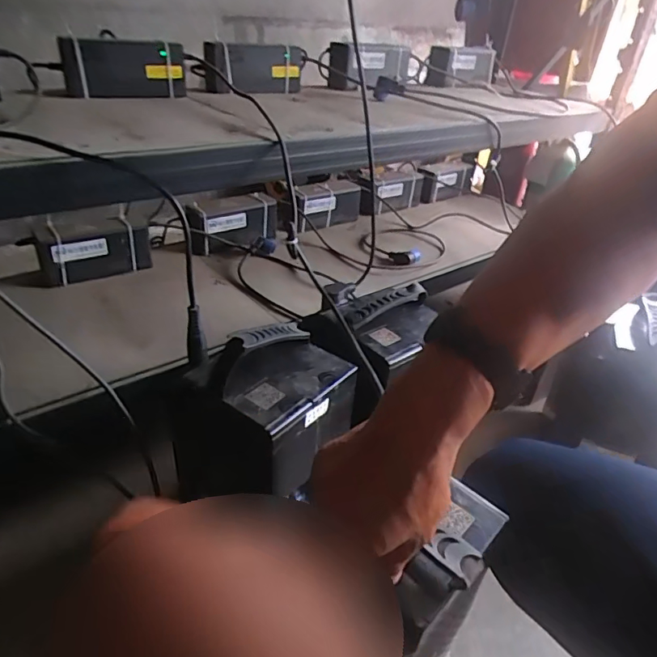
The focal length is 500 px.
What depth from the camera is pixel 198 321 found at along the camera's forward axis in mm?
583

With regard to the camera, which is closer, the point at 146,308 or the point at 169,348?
the point at 169,348

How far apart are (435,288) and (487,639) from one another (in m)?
0.617

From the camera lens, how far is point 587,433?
0.789 m

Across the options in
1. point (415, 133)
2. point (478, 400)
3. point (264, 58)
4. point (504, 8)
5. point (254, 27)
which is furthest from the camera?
point (254, 27)

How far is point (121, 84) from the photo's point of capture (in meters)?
0.763

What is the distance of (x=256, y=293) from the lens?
877 millimetres

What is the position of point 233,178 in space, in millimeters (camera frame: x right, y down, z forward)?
(-117, -185, 618)

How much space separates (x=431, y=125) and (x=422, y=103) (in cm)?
10.4

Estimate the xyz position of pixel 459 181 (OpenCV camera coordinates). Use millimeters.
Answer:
(360, -405, 1384)

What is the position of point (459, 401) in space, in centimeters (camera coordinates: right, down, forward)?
(7.8, 4.4, 29.8)

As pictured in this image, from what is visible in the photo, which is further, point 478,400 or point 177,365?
point 177,365

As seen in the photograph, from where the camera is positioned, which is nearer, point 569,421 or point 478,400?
point 478,400

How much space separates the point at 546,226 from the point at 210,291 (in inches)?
25.30

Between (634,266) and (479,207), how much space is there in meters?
1.000

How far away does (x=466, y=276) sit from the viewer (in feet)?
3.494

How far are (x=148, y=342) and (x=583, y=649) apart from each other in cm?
62.8

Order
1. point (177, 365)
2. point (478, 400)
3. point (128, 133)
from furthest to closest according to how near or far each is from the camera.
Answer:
point (177, 365) → point (128, 133) → point (478, 400)

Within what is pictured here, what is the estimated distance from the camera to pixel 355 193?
3.797 feet

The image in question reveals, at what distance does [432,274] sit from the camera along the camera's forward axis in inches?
40.32

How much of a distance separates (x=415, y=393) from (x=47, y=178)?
1.330ft

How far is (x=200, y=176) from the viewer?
595mm

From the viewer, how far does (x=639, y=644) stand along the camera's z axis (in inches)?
16.85
